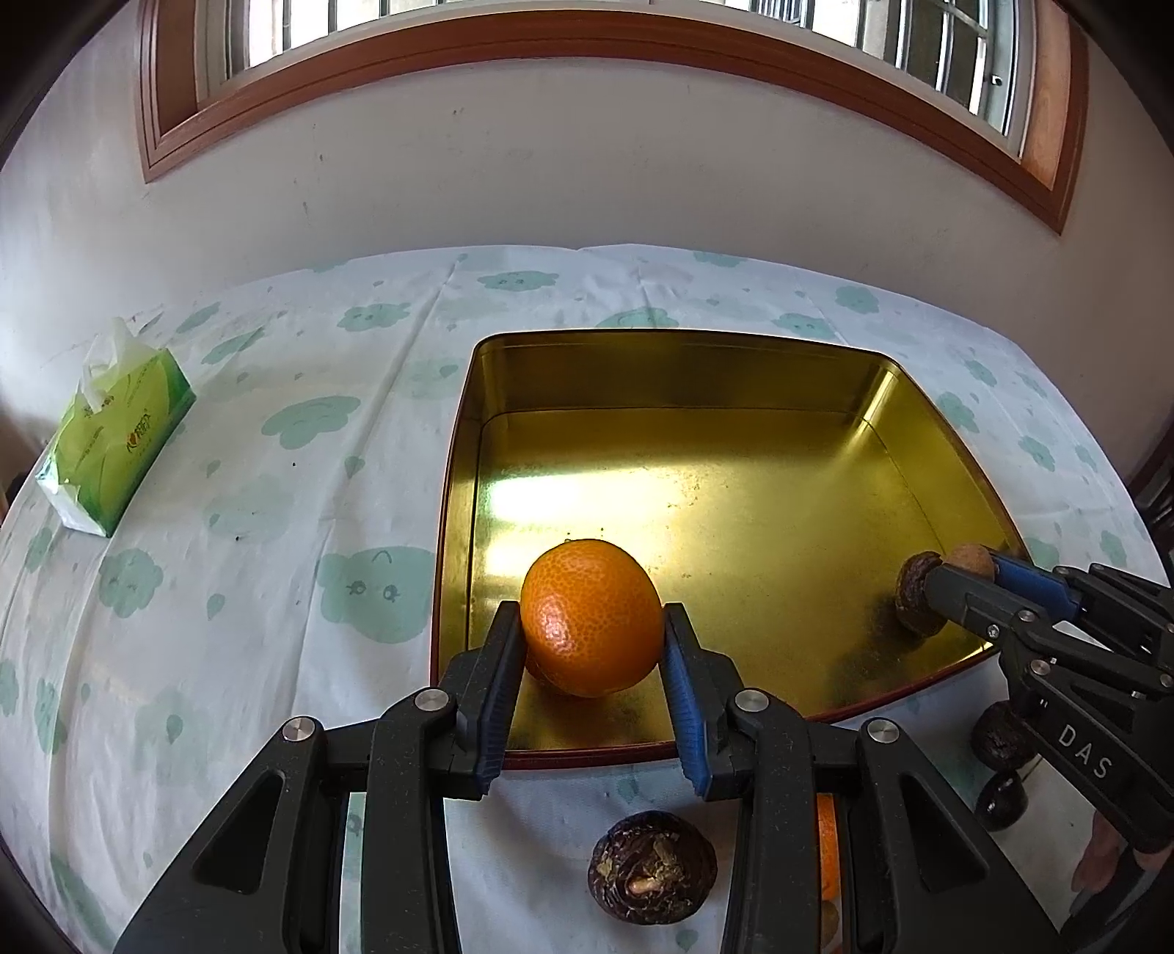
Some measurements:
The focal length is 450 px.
Trimming the image from the bottom edge upward, which of the orange @ x=593, y=627 or the dark brown wrinkled fruit @ x=654, y=869 stays visible longer?
=> the orange
Looking at this photo directly, which side of the picture is the gold tray @ x=772, y=478 on, left or right?
=> right
Which image direction, left or right, takes a centred tool away from the gold tray @ x=772, y=478?
=> left
